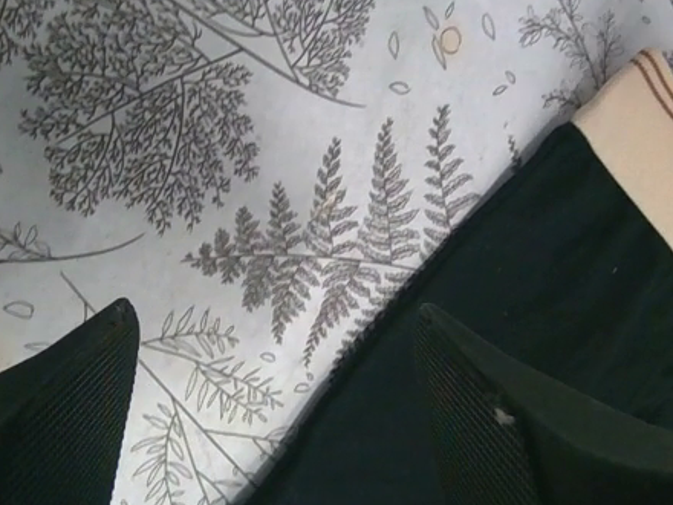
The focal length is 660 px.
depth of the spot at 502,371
Around 4.2 inches
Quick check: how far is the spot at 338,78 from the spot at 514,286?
Around 3.8 inches
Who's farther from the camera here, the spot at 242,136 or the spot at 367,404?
The spot at 367,404
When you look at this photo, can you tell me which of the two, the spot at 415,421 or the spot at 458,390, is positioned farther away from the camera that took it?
The spot at 415,421
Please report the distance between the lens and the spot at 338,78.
Around 7.2 inches
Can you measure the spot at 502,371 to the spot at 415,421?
Around 5.0 inches
